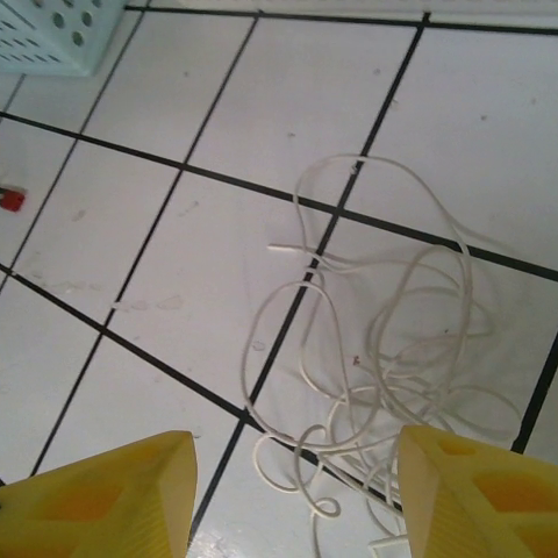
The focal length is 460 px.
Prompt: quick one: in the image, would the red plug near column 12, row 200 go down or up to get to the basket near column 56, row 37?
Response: Up

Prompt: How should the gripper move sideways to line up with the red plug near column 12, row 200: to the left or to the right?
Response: Left

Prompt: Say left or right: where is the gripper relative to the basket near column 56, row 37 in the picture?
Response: Right

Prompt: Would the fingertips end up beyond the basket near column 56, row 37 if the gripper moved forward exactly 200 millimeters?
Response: No

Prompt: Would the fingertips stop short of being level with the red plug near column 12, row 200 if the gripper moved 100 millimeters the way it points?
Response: Yes

